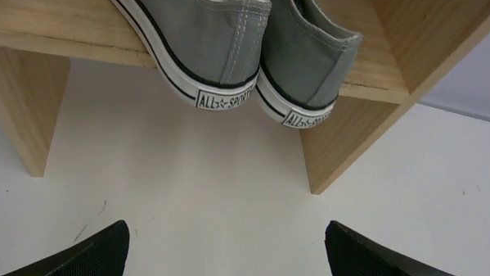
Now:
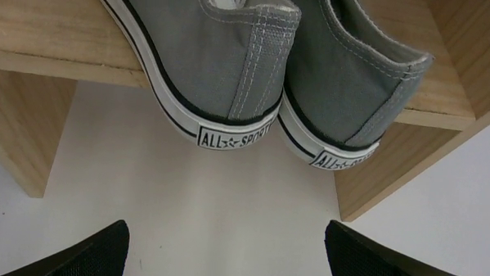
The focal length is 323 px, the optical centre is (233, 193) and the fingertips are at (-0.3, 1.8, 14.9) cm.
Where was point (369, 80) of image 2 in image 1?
[321, 52]
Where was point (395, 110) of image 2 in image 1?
[341, 75]
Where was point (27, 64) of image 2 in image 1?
[52, 46]
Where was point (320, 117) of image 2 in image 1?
[287, 84]
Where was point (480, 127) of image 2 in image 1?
[413, 101]
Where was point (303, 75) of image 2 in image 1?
[274, 53]
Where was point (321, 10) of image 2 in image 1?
[286, 3]
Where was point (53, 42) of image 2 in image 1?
[72, 28]
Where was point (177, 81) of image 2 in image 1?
[180, 55]
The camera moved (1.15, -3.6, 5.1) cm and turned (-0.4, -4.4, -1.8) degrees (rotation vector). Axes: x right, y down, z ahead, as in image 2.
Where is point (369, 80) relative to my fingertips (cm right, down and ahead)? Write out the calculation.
In image 1: (321, 52)
Lens distortion: small
Corrected for the turn = (321, 52) rotated by (0.4, 4.4, 1.8) degrees = (353, 49)
Parallax in y = 49 - 80 = -31 px
Pixels from centre = 49 - 193 = -144 px
Depth = (focal length * move down - pixels from centre * move ahead) / parallax = (323 * (-3.6) - (-144) * 5.1) / (-31) = (-1162.8 - (-734.4)) / (-31) = -428.4 / (-31) = 13.8 cm
Right of the camera = (x - centre x) * depth / focal length = (369 - 233) * 13.8 / 323 = 5.8 cm
Down from the camera = (y - centre y) * depth / focal length = (80 - 193) * 13.8 / 323 = -4.8 cm
Offset = (right, down, depth) - fingertips = (5.8, -4.8, 13.8) - (-0.3, 1.8, 14.9) = (6.1, -6.6, -1.1) cm
Between the fingers? no
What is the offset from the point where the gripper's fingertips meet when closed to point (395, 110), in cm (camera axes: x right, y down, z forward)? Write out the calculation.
In image 1: (341, 75)
Lens distortion: small
Corrected for the turn = (341, 75) rotated by (0.4, 4.4, 1.8) degrees = (374, 73)
Parallax in y = 73 - 110 = -37 px
Pixels from centre = 73 - 193 = -120 px
Depth = (focal length * move down - pixels from centre * move ahead) / parallax = (323 * (-3.6) - (-120) * 5.1) / (-37) = (-1162.8 - (-612)) / (-37) = -550.8 / (-37) = 14.9 cm
Right of the camera = (x - centre x) * depth / focal length = (395 - 233) * 14.9 / 323 = 7.5 cm
Down from the camera = (y - centre y) * depth / focal length = (110 - 193) * 14.9 / 323 = -3.8 cm
Offset = (right, down, depth) - fingertips = (7.5, -3.8, 14.9) - (-0.3, 1.8, 14.9) = (7.8, -5.6, 0.0) cm
Between the fingers? no
